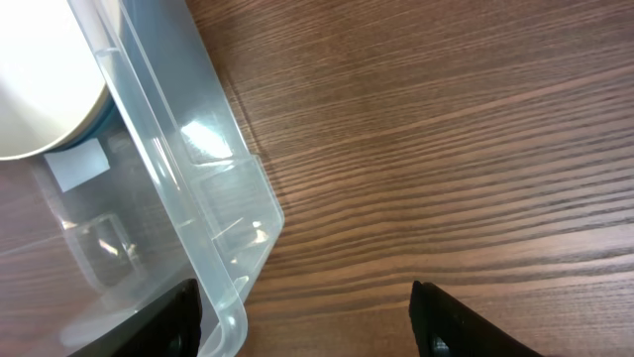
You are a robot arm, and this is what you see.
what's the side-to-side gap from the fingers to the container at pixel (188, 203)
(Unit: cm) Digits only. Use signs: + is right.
-5.7
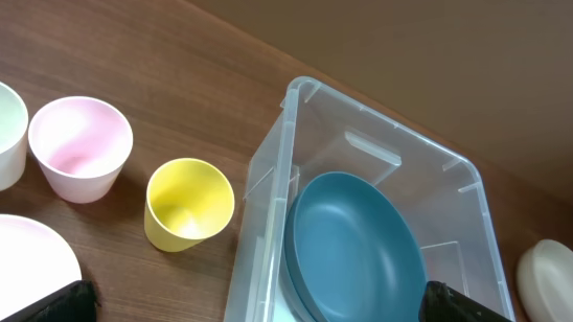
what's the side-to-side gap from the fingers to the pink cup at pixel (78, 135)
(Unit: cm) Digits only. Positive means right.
-17.2
